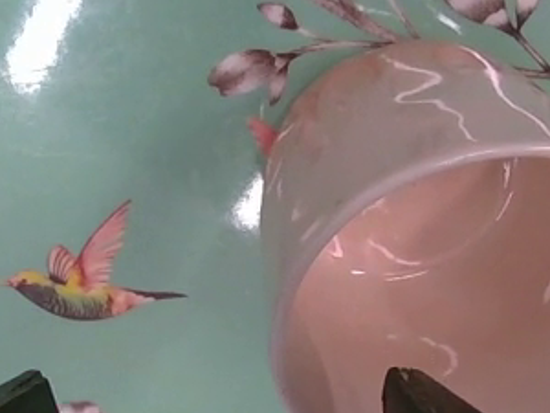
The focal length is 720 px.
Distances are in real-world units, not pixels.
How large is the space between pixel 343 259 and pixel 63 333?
0.335 feet

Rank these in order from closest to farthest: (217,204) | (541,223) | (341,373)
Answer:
(341,373)
(541,223)
(217,204)

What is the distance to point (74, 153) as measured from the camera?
0.219m

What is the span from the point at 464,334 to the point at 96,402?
14.1 centimetres

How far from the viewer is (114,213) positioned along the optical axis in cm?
22.8

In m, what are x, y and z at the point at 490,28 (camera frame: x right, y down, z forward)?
(0.060, -0.049, 0.209)

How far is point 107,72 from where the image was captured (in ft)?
0.685

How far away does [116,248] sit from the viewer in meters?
0.234

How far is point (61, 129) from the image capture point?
0.215 meters

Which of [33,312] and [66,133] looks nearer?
[66,133]

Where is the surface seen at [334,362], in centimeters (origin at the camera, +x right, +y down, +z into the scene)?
(1.5, 4.0, 18.3)

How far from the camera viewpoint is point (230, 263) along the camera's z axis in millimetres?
238

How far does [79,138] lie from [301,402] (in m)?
0.110

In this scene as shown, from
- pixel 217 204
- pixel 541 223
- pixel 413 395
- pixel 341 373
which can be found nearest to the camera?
pixel 413 395

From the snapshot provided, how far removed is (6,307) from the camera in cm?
24.2

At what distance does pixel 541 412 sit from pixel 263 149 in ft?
0.353

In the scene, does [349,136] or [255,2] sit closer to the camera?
[349,136]

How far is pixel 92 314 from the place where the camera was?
245 mm

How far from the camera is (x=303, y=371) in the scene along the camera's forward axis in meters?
0.160

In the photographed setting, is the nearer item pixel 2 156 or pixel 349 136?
pixel 349 136

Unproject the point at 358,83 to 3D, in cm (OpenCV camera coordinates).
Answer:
(2.1, -3.0, 18.5)

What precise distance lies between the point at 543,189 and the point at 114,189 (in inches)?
4.96

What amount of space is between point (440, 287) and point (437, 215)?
22 millimetres
